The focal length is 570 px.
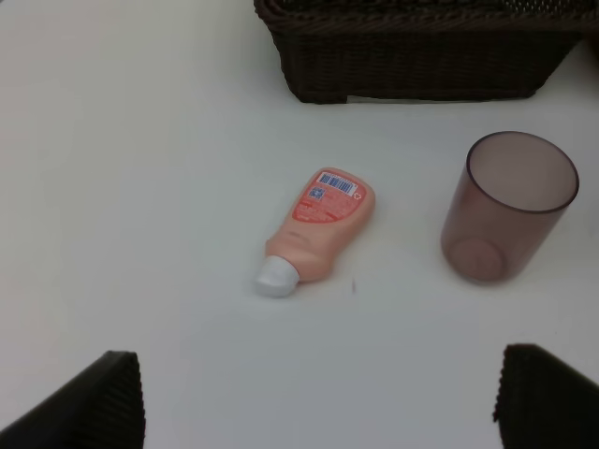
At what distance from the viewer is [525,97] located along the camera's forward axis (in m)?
0.54

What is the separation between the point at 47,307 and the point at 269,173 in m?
0.20

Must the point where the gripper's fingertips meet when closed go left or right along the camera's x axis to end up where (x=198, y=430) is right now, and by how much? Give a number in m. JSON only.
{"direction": "left", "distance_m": 0.069}

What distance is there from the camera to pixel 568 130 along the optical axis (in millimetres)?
526

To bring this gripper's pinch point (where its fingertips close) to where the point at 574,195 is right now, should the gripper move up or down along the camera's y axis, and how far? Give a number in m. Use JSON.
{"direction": "up", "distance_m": 0.049}

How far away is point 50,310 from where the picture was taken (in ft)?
1.32

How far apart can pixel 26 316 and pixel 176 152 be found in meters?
0.18

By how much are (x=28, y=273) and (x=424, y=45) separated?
35.6cm

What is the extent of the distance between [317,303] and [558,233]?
20.4 cm

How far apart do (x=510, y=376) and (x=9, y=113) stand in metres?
0.53

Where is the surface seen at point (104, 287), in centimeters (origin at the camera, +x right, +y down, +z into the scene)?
(-14.5, 4.4, 41.5)

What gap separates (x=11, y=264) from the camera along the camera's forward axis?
42.5 cm

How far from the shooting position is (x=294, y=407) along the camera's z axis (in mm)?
367

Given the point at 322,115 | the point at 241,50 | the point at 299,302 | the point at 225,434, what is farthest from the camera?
the point at 241,50

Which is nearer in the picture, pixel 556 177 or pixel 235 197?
pixel 556 177

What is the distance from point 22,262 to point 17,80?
0.21 meters

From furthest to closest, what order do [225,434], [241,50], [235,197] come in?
[241,50] → [235,197] → [225,434]

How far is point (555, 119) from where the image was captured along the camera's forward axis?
53.5cm

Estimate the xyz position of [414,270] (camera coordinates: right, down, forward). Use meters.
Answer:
(0.083, 0.033, 0.432)

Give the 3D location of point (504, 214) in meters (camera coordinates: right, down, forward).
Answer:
(0.123, -0.008, 0.351)

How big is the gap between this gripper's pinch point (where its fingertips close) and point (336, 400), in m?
0.26

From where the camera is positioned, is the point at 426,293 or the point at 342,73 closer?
the point at 426,293

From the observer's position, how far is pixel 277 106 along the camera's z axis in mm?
537

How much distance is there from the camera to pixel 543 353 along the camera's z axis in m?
0.11

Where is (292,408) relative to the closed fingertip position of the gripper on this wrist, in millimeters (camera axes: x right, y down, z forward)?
(-11, 86, 243)

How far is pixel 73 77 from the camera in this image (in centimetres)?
55.1
